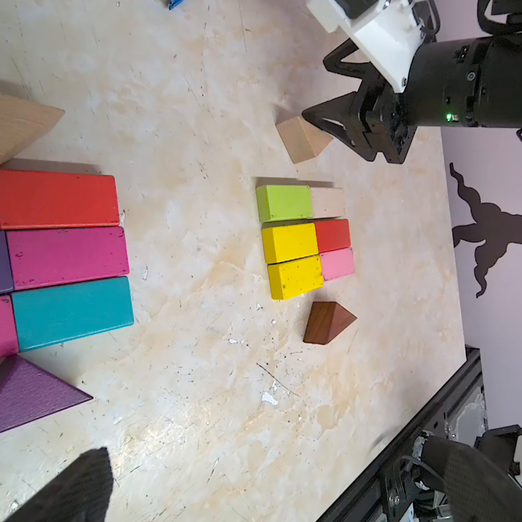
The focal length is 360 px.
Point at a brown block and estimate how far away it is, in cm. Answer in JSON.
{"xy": [330, 319], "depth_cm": 34.7}
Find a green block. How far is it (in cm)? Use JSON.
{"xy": [283, 202], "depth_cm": 32.6}
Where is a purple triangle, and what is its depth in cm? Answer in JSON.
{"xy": [22, 393], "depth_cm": 16.9}
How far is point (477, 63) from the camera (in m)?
0.25
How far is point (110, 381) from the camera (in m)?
0.23
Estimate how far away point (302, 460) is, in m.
0.35
